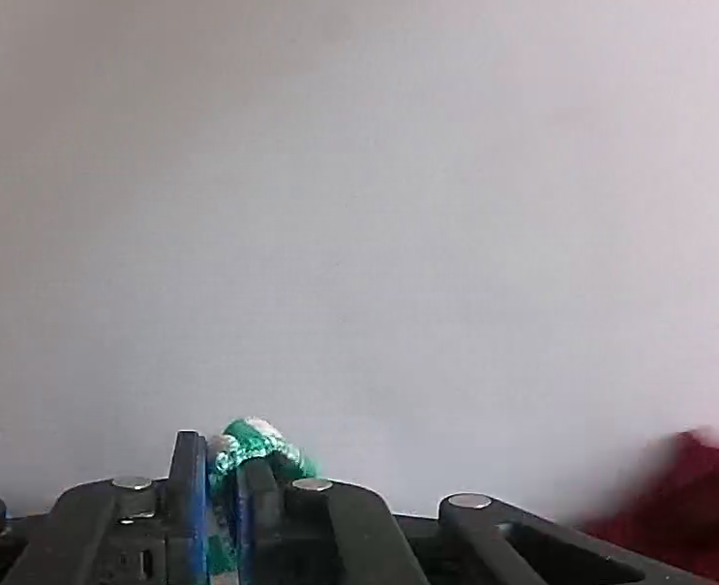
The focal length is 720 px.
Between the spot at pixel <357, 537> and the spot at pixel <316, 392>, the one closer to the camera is the spot at pixel <357, 537>.
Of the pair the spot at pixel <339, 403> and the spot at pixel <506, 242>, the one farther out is the spot at pixel <339, 403>.
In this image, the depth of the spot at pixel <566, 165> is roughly 459mm.
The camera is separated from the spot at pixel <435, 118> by 484mm.
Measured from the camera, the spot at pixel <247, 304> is 615mm away.
